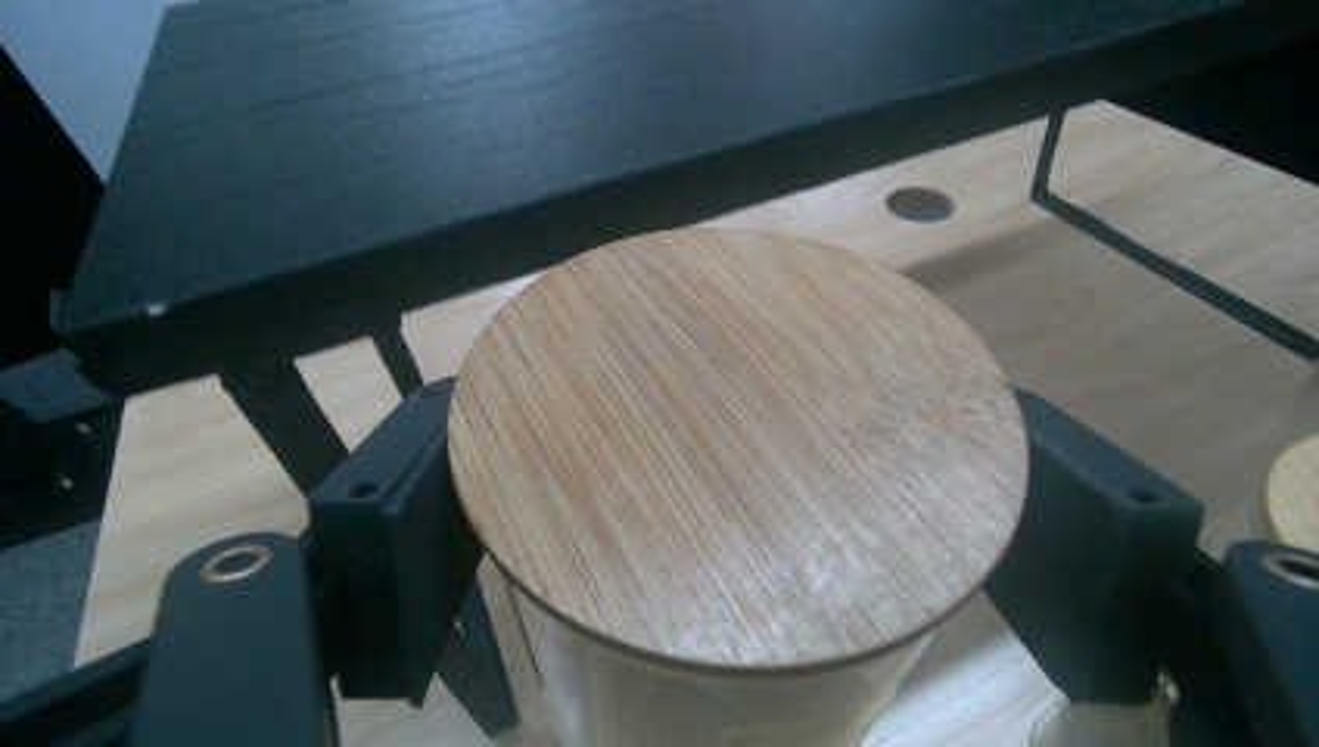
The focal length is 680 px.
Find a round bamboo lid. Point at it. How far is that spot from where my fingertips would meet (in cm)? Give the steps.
Where the fingertips would meet: at (716, 418), depth ≈ 11.4 cm
Round bamboo lid: at (738, 434), depth ≈ 6.5 cm
Ahead = object depth - fingertip depth = 6.5 - 11.4 = -4.9 cm
Right of the fingertips ≈ -0.2 cm
Down from the fingertips ≈ -0.2 cm
Total distance = sqrt(ahead^2 + right^2 + down^2) = sqrt((-4.9)^2 + (-0.2)^2 + (-0.2)^2) = 4.9 cm
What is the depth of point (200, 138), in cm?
15.4
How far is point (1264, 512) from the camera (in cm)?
13.9
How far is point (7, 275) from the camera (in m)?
1.04
